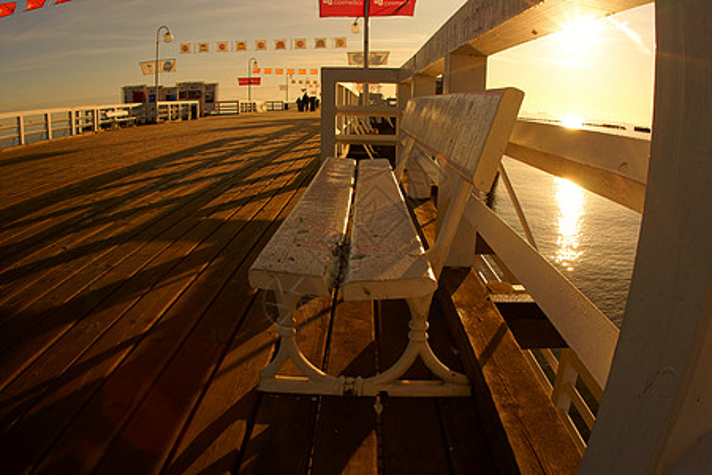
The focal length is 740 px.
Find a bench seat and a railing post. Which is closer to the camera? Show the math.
Bench seat: at (310, 236), depth ≈ 254.8 cm
Railing post: at (461, 81), depth ≈ 333.0 cm
Depths: 254.8 < 333.0
Closer to the camera: bench seat
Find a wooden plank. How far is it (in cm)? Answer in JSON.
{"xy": [385, 241], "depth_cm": 250.6}
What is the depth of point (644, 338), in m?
1.382
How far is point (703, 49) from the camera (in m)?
1.272
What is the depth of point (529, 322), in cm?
339.0
